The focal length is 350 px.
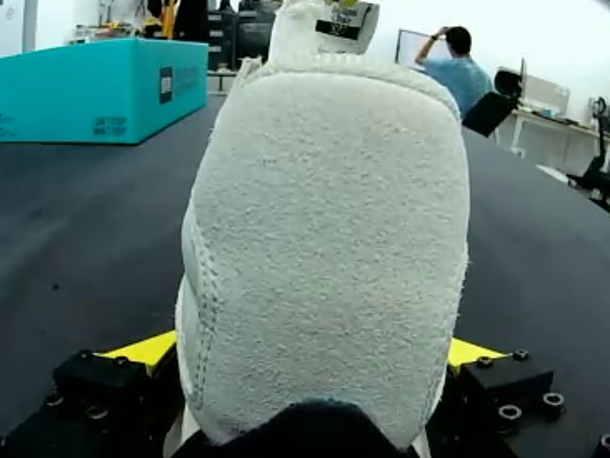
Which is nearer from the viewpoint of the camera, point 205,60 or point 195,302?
point 195,302

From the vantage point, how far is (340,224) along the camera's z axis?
6.0 cm

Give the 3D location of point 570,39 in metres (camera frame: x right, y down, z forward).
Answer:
(2.922, -1.998, 2.598)

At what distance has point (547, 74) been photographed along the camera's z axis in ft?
9.21

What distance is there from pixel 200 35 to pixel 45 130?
2218mm

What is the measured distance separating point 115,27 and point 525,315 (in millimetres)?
3650

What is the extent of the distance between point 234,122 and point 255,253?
0.081 ft

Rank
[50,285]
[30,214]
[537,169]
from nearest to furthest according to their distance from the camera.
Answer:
[50,285]
[30,214]
[537,169]

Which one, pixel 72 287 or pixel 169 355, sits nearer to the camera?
pixel 169 355

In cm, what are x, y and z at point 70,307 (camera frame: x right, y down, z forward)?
(-12.2, 4.3, 15.2)

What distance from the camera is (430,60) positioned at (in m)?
2.13

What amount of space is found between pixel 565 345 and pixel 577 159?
4.29 metres

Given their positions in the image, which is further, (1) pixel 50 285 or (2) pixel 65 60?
(2) pixel 65 60

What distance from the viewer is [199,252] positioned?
6.3 cm

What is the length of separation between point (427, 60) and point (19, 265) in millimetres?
2531

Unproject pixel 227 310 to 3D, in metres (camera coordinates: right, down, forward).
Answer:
(-0.014, 0.015, 0.062)

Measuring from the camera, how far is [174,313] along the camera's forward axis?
0.16 metres

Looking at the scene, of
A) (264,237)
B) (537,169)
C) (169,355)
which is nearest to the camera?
(264,237)

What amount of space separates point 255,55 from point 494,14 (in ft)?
7.71

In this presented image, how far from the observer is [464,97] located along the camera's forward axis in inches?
79.26

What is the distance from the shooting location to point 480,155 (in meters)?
0.56

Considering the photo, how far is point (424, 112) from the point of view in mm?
61

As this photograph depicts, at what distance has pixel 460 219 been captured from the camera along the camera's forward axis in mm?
63
